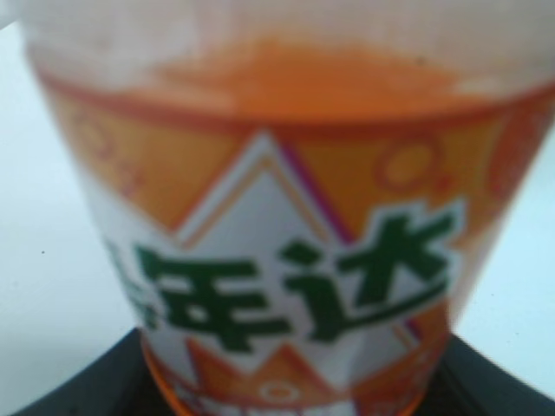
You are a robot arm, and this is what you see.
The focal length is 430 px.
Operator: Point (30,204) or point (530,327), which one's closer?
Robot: point (530,327)
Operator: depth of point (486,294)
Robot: 20 cm
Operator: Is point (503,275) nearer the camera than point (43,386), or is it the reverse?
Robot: point (43,386)
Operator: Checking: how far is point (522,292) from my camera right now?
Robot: 20 cm
